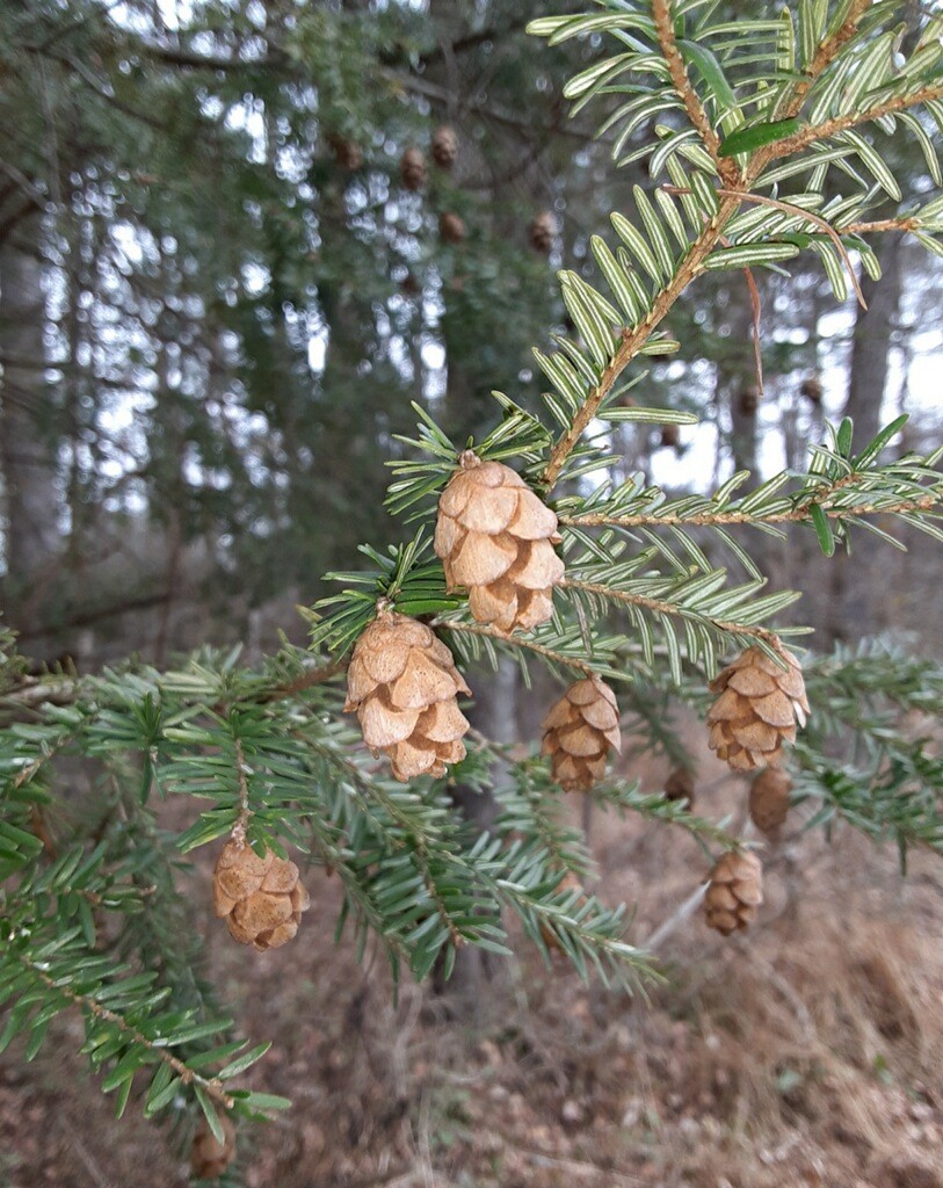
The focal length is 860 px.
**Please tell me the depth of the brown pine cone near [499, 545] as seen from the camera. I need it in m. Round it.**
approx. 0.09 m

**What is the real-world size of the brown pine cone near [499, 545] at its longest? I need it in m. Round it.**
approx. 0.02 m

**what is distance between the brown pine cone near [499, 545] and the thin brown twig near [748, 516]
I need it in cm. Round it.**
approx. 4 cm

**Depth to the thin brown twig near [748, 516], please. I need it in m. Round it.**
approx. 0.11 m

